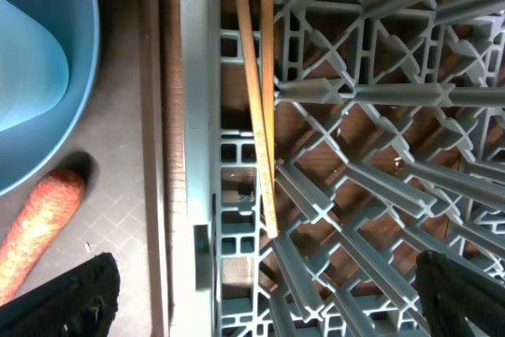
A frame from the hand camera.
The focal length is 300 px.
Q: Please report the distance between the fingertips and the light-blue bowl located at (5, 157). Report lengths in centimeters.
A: 16.4
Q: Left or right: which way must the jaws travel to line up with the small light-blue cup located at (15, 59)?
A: left
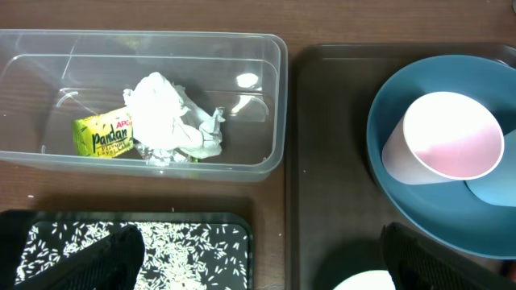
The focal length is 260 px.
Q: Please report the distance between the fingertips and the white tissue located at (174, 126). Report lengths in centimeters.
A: 18.5
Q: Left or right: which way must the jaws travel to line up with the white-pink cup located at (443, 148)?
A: right
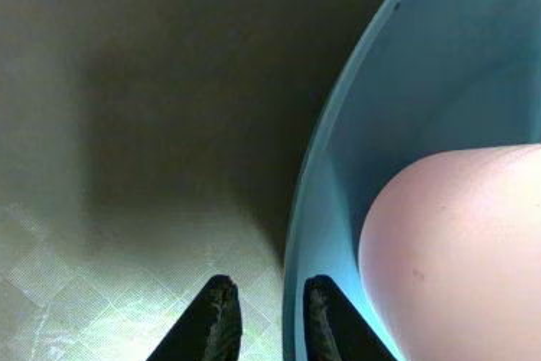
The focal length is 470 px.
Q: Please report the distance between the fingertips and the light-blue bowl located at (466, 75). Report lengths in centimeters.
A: 8.3
